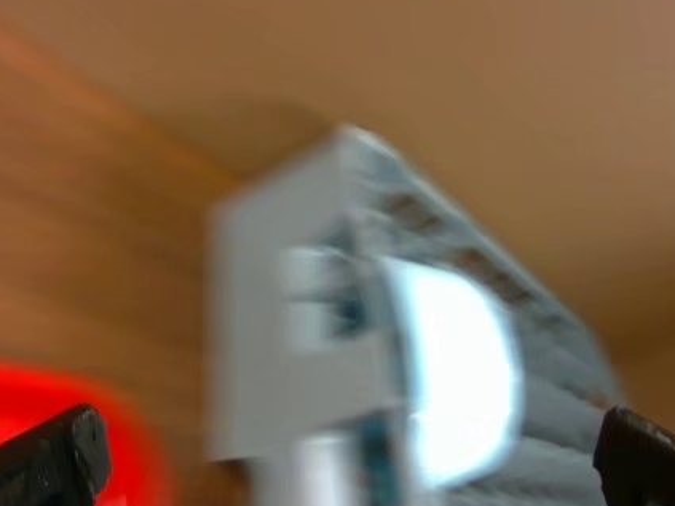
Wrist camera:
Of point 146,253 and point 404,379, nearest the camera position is point 404,379.
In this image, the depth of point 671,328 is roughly 67.8 centimeters.
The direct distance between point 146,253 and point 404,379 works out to 15.3 centimeters.
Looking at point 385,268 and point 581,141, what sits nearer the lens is point 385,268.
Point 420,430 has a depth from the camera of 20.3 centimeters.
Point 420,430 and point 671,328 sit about 63.0 centimeters from each other.
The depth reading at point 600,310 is 61.3 centimeters.
